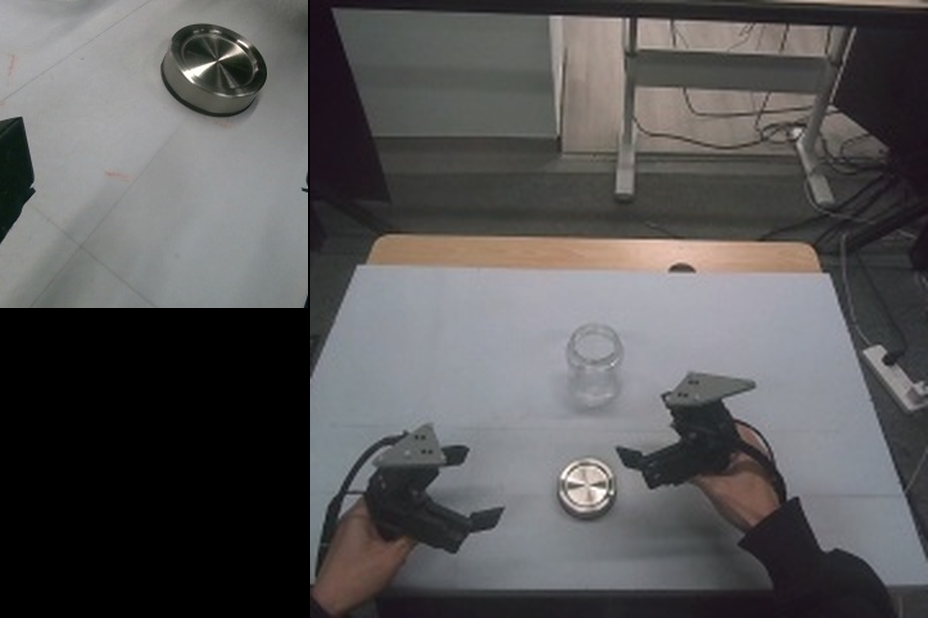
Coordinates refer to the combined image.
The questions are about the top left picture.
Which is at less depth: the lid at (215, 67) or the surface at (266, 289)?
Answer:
The surface at (266, 289)
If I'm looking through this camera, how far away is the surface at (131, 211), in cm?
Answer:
14.8 cm
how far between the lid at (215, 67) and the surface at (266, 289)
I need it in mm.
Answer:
139 mm
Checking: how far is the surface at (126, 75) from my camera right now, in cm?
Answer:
19.6 cm
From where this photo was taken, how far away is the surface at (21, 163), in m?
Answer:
0.076 m
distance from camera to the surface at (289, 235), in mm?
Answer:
160 mm
